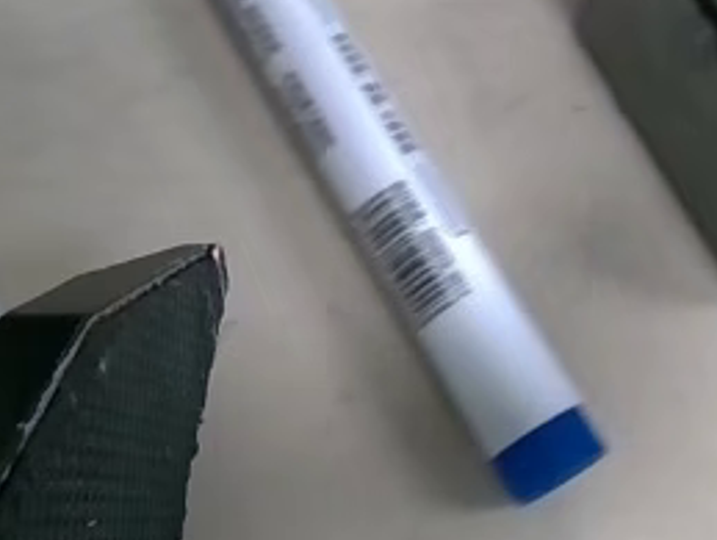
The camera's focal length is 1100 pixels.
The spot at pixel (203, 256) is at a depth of 4.0 in.
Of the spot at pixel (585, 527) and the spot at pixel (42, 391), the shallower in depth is the spot at pixel (42, 391).
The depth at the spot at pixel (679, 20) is 6.2 in.
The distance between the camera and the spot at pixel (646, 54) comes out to 6.4 in.
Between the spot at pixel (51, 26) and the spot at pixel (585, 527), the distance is 3.9 in.
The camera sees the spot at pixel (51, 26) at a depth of 6.2 in.
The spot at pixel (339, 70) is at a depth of 5.6 in.
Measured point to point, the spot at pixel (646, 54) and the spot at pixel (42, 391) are 4.7 in apart.
